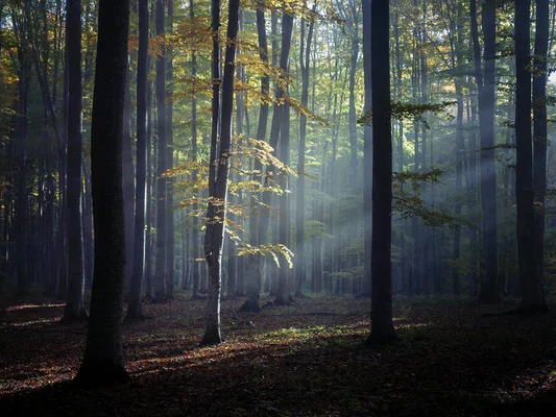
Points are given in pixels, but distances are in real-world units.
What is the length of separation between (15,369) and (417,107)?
9.46 m

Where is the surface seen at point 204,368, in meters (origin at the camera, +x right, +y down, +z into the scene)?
(-1.36, 2.99, 9.11)

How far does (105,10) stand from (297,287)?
921 inches

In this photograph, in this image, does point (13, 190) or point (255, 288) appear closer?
point (255, 288)

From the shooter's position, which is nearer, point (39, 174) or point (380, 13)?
point (380, 13)

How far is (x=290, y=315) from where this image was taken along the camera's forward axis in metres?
18.5

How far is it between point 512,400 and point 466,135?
32.3m

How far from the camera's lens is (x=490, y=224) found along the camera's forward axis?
1920cm

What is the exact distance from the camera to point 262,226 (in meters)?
20.6

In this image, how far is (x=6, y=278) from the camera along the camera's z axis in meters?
29.4

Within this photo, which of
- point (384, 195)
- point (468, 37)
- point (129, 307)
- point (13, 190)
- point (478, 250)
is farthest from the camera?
point (13, 190)

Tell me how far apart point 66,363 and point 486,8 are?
18.5 metres

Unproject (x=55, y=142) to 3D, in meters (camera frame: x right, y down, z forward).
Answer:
(-12.49, -3.72, 27.55)

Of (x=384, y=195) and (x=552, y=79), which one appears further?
(x=552, y=79)

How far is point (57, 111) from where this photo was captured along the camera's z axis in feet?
97.0

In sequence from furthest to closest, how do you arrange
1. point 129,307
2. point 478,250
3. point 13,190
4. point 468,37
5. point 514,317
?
point 13,190 → point 468,37 → point 478,250 → point 129,307 → point 514,317

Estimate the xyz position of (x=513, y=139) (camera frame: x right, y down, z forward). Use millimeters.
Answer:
(14334, -4217, 29395)

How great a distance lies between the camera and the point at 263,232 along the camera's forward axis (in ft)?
66.3

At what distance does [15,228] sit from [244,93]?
26.2 metres

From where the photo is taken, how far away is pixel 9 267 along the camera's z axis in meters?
35.6

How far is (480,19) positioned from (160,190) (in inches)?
810

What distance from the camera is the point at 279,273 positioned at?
22.0 metres

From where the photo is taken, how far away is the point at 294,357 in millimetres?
9895
